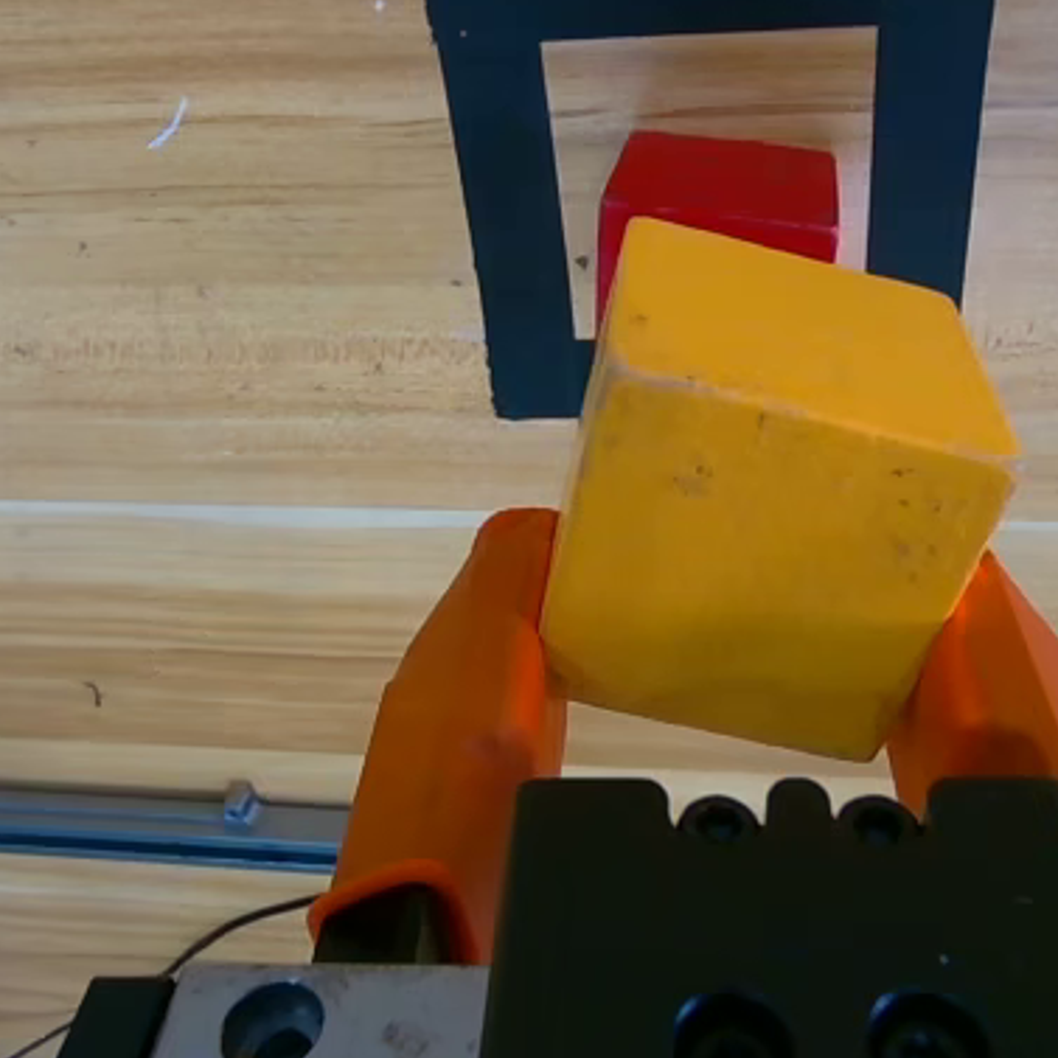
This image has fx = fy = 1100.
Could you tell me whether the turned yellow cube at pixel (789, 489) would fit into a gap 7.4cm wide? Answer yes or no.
yes
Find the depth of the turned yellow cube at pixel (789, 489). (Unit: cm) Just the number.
10.8
